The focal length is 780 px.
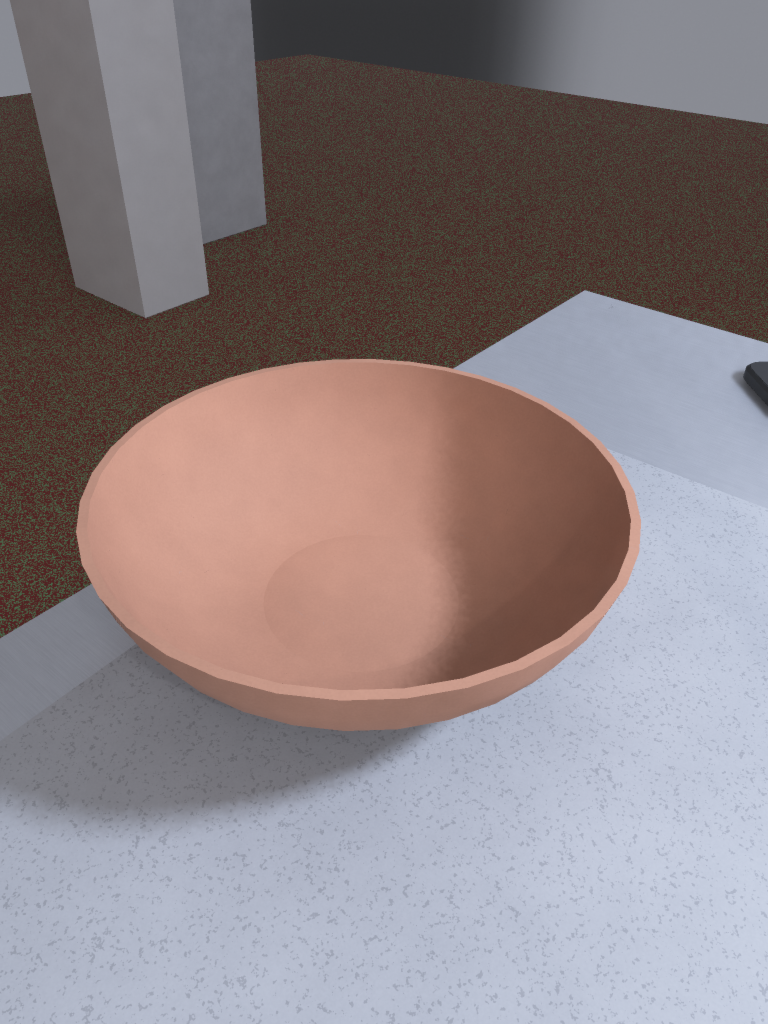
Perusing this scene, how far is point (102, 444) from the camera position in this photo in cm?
149.9

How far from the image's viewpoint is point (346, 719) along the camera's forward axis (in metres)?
0.19

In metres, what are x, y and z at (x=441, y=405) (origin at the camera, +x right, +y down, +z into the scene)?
(0.023, -0.043, 0.314)

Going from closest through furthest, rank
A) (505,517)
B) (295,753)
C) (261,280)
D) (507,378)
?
(295,753)
(505,517)
(507,378)
(261,280)

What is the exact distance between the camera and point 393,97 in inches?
171.95

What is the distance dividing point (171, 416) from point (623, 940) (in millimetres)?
216

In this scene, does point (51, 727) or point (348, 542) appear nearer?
point (51, 727)

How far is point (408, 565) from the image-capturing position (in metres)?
0.29

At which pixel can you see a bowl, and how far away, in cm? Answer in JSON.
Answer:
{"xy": [358, 540], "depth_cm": 30.3}

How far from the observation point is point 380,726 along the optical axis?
195 mm

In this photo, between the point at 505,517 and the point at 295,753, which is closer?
the point at 295,753

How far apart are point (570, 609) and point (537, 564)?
0.113ft

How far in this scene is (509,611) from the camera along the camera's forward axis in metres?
0.27

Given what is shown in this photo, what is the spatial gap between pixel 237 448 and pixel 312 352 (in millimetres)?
1568

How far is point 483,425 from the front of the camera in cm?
30.7

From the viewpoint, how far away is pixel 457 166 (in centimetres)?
320.1

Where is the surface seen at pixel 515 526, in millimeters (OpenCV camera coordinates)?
(49, 5, 291)

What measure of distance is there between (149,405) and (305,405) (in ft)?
4.57
